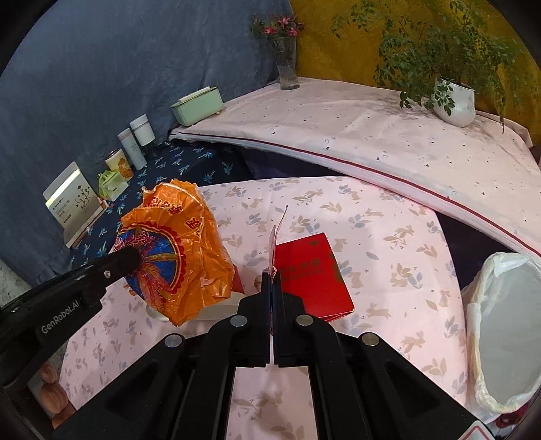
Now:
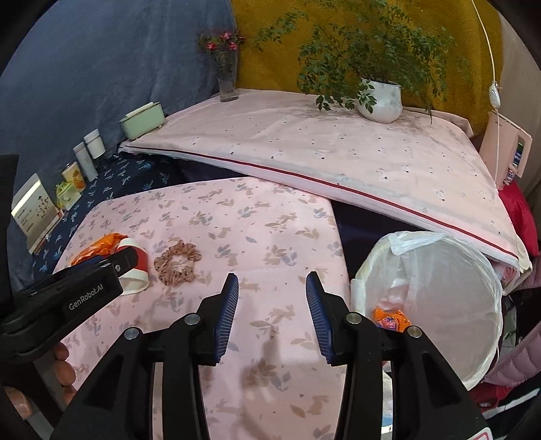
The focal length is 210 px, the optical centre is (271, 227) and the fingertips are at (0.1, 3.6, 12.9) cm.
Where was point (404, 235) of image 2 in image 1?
[503, 257]
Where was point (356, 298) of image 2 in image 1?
[475, 323]
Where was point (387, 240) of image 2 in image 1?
[493, 261]
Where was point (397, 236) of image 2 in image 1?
[499, 257]
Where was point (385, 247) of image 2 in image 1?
[491, 269]
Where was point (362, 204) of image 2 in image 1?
[468, 221]
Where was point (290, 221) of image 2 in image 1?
[408, 236]
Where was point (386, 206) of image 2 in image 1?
[488, 226]
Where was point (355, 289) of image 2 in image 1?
[474, 314]
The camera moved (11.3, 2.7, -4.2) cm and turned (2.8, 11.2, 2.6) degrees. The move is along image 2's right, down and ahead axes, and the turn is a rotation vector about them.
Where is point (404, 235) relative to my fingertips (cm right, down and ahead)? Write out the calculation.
In image 1: (503, 257)
Lens distortion: too large to triangulate
Estimated depth ~ 25.8 cm
Right of the camera ~ 19.0 cm
Down from the camera ~ 1.1 cm
From the fingertips = (right, down, depth) - fingertips = (19.0, 1.1, 25.8) - (0.1, 3.6, 12.9) = (18.9, -2.5, 12.9) cm
Would closing now pinch that exact spot? no
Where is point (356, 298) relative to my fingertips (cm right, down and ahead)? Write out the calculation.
In image 1: (475, 323)
Lens distortion: too large to triangulate
Estimated depth ~ 21.1 cm
Right of the camera ~ 9.4 cm
Down from the camera ~ 7.9 cm
From the fingertips = (right, down, depth) - fingertips = (9.4, 7.9, 21.1) - (0.1, 3.6, 12.9) = (9.3, 4.3, 8.2) cm
Would closing now pinch that exact spot? no
